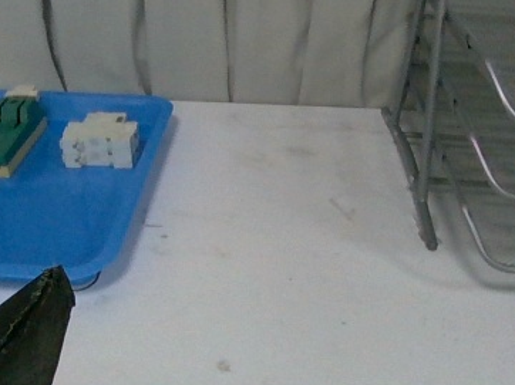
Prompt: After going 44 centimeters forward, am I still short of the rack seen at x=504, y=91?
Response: No.

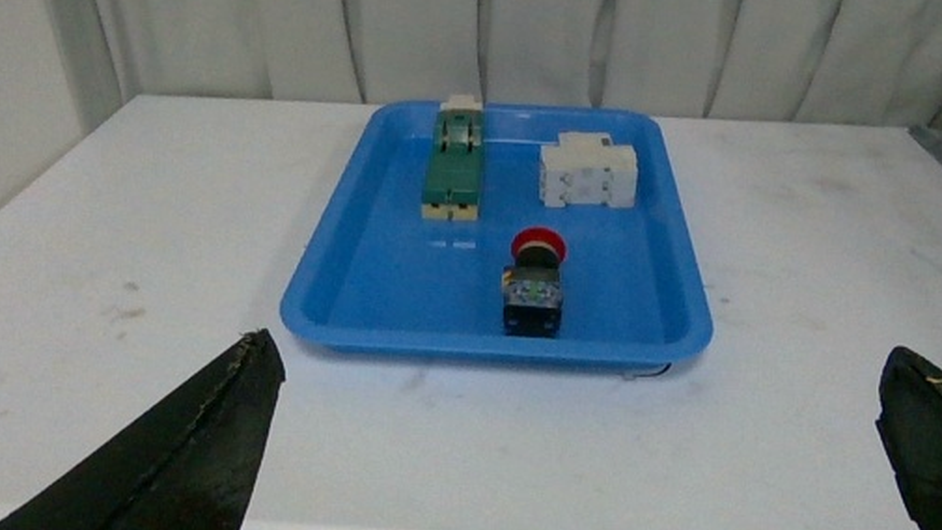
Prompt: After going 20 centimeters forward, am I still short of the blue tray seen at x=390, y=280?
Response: Yes.

